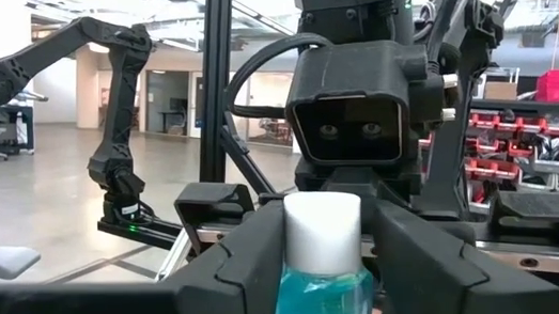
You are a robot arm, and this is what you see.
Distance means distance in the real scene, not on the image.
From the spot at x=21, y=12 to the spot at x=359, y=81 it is 6.207 m.
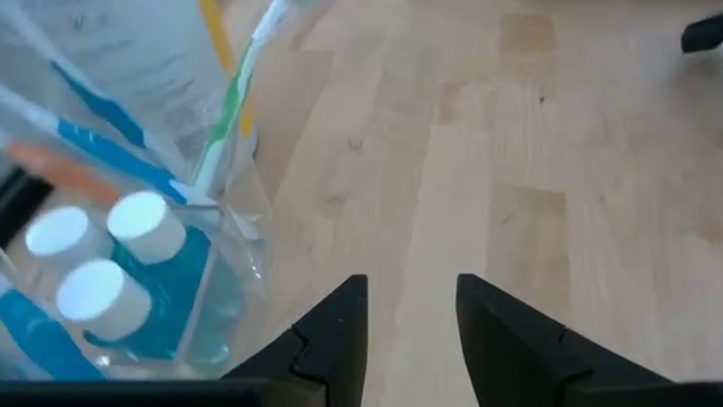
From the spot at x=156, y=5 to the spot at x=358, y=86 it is 0.180 m.
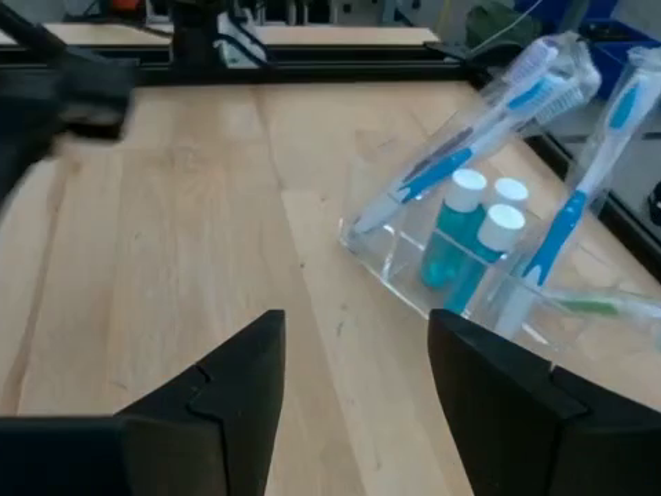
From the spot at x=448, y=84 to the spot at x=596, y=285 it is 0.349 m.
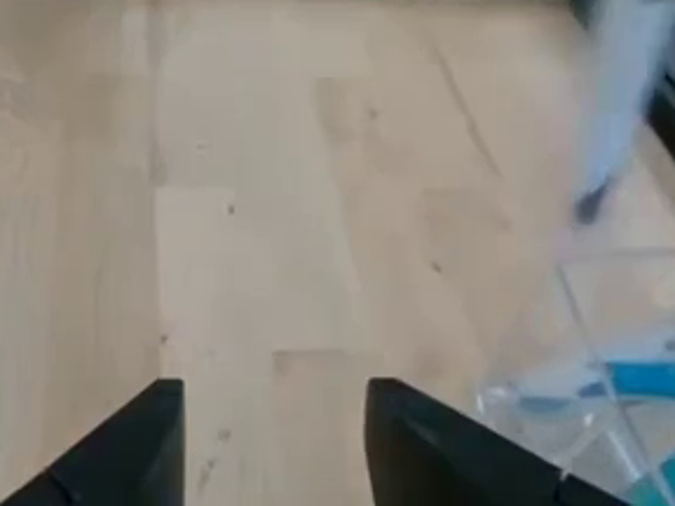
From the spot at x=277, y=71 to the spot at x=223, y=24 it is 0.055 m.
